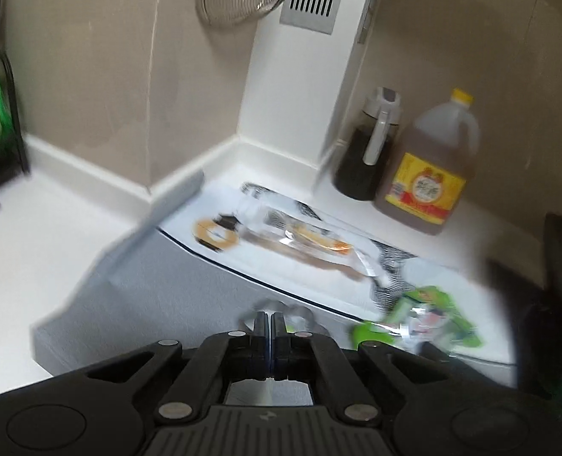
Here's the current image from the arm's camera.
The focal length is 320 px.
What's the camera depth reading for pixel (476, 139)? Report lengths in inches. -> around 17.5 in
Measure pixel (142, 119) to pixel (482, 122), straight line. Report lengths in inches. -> around 22.3 in
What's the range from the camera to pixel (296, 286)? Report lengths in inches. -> around 14.4 in
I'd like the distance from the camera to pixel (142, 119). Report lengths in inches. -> around 12.1 in
